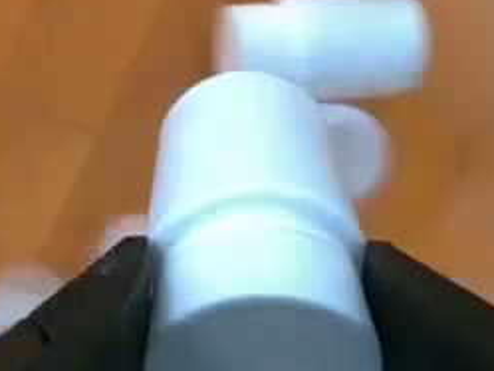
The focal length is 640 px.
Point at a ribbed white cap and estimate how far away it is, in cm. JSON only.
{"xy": [264, 350], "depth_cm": 9.5}
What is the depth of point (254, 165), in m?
0.114
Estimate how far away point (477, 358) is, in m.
0.069
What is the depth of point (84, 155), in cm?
25.9
